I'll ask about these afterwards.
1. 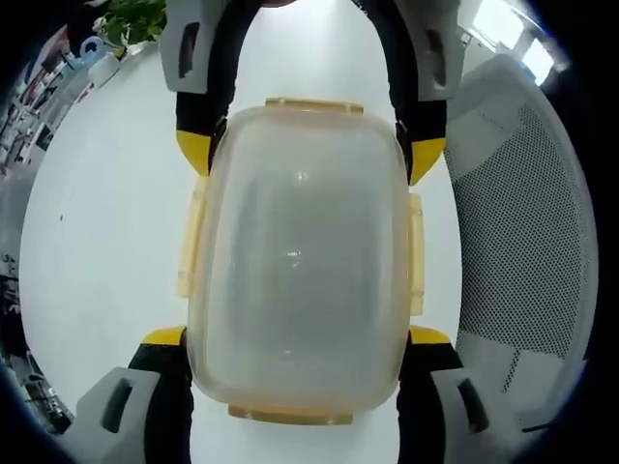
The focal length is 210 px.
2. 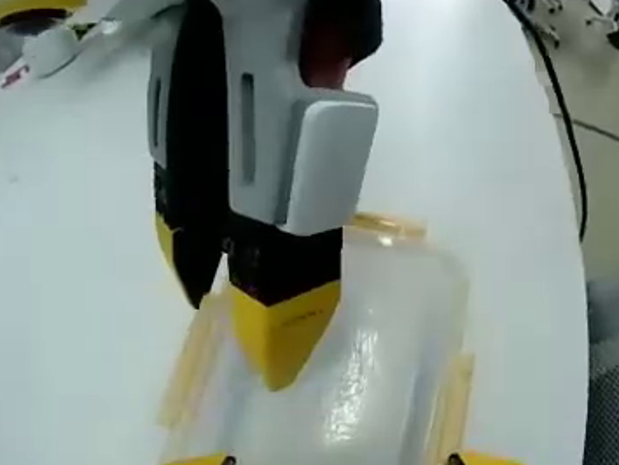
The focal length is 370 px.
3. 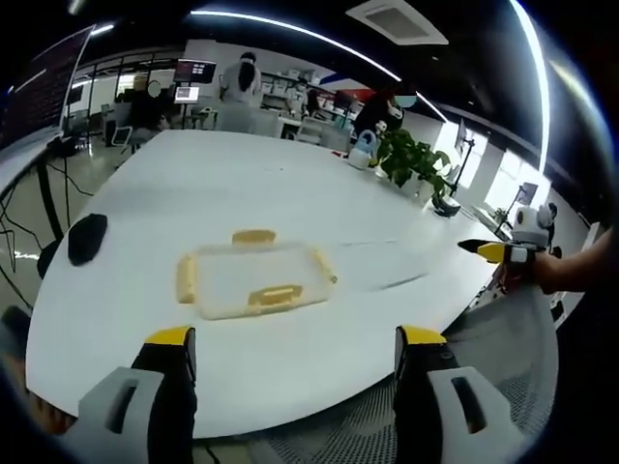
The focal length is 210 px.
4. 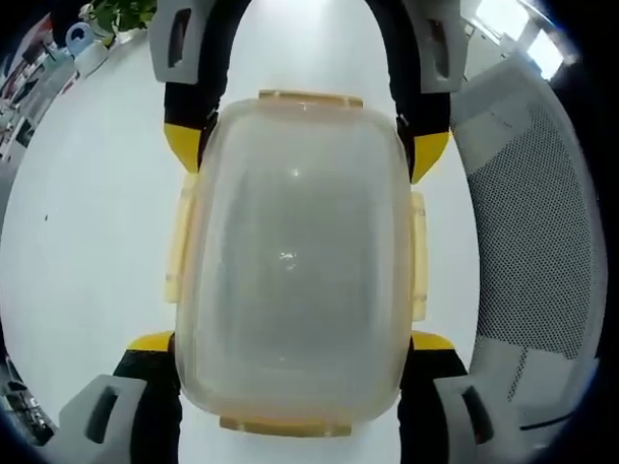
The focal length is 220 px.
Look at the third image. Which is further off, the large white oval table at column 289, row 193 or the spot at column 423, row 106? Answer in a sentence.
The more distant is the spot at column 423, row 106.
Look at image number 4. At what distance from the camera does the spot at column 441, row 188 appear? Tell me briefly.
Roughly 18.6 centimetres from the viewpoint.
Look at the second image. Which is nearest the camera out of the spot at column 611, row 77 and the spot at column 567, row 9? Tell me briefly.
Going with the spot at column 611, row 77.
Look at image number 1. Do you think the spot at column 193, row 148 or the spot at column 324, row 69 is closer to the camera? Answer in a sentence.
Pretty sure it's the spot at column 193, row 148.
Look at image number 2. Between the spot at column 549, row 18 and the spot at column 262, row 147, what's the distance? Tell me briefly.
Approximately 373.2 centimetres.
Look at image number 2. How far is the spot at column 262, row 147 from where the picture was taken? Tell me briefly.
8.2 centimetres or so.
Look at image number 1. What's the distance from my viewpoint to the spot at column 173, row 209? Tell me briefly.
Somewhere near 16.9 centimetres.
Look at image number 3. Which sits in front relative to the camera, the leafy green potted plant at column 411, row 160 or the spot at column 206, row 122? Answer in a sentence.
The closer one is the leafy green potted plant at column 411, row 160.
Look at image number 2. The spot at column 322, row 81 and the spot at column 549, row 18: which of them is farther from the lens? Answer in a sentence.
That would be the spot at column 549, row 18.
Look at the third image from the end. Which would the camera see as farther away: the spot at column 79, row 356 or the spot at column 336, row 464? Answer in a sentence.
That would be the spot at column 79, row 356.
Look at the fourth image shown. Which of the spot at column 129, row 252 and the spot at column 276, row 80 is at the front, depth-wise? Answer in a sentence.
The spot at column 129, row 252 is closer to the camera.
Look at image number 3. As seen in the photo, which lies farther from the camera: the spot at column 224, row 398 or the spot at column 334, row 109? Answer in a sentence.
The spot at column 334, row 109 is the farther one.
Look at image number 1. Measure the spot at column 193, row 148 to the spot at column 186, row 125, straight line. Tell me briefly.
1.5 centimetres or so.
